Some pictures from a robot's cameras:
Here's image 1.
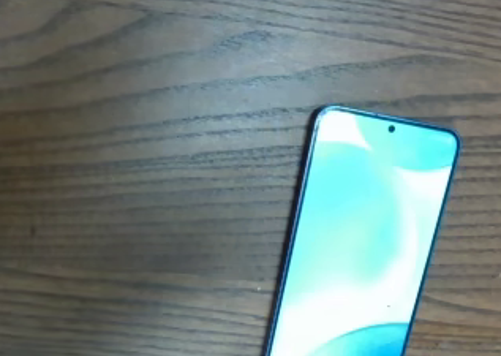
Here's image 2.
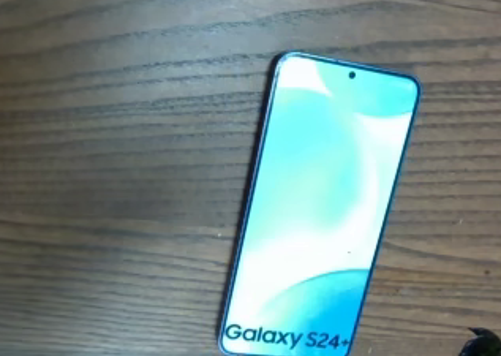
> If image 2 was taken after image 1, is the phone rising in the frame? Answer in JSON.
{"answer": "yes"}
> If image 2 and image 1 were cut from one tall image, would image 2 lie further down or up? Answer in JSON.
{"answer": "down"}
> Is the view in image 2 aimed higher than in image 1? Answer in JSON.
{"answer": "no"}
